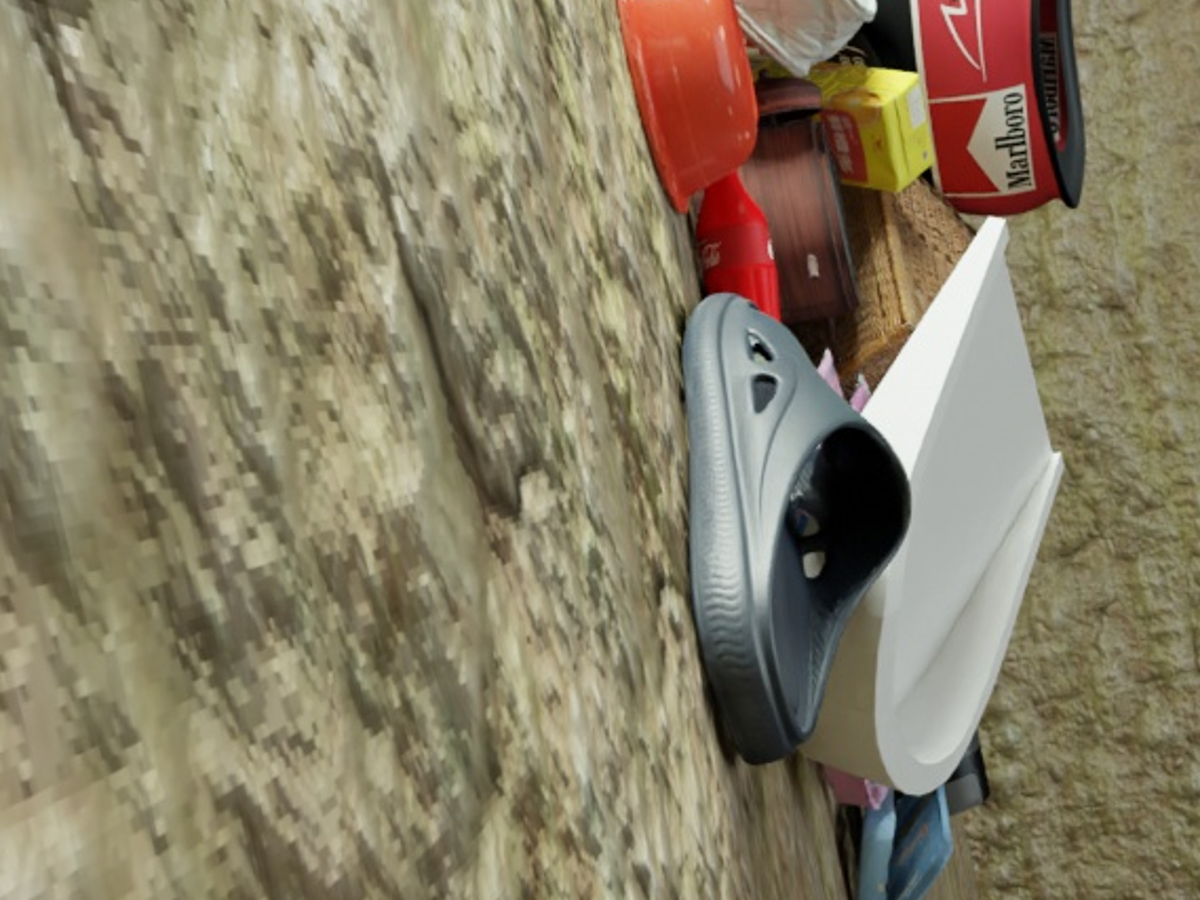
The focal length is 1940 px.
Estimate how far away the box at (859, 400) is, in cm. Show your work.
Edge pixels: (830, 353), (845, 805)
True size parallel to the image plane ≈ 23.8 cm
Apparent size = sqrt((845 - 830)^2 + (805 - 353)^2) = 452 px
Depth = focal length * true size / apparent size = 1940 * 23.8 / 452 = 102.2 cm
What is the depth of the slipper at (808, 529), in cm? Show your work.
Edge pixels: (749, 301), (764, 764)
True size parallel to the image plane ≈ 19.1 cm
Apparent size = sqrt((764 - 749)^2 + (764 - 301)^2) = 463 px
Depth = focal length * true size / apparent size = 1940 * 19.1 / 463 = 80.0 cm
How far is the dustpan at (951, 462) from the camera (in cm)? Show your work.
Edge pixels: (1003, 221), (900, 790)
True size parallel to the image plane ≈ 28.7 cm
Apparent size = sqrt((1003 - 900)^2 + (790 - 221)^2) = 578 px
Depth = focal length * true size / apparent size = 1940 * 28.7 / 578 = 96.3 cm
